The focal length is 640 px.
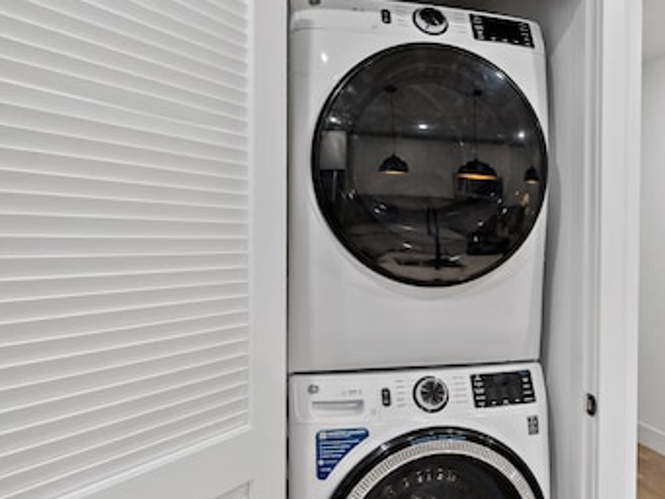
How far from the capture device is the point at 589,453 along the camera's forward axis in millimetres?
1570

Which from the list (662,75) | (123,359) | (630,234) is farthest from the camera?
(662,75)

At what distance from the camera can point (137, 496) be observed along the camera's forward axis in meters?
1.11

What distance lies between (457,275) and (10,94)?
3.35 ft

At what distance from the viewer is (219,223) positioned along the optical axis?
4.13 feet

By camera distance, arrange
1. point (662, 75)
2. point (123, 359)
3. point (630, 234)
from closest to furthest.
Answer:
point (123, 359) < point (630, 234) < point (662, 75)

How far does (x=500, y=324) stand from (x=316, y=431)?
1.78 ft

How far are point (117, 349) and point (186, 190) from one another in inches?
11.7

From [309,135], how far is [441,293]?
0.51 metres

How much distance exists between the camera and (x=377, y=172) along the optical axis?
61.3 inches

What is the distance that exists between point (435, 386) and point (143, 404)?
2.47 feet

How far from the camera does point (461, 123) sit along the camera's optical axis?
5.21 feet

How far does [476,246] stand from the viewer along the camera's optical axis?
1593 mm

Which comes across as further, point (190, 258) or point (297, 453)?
point (297, 453)

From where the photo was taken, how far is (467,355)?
5.44ft

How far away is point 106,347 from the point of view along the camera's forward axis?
1.08m

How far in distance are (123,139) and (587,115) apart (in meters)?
1.10

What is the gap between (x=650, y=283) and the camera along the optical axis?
388 cm

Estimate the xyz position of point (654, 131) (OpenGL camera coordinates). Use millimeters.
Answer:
(2067, 763, -3861)

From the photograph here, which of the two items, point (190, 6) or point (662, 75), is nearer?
point (190, 6)

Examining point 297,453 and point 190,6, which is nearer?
point 190,6

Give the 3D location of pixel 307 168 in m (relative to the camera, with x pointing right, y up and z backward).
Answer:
(-0.05, 0.19, -1.55)

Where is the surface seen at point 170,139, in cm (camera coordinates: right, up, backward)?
(-27, 19, -117)
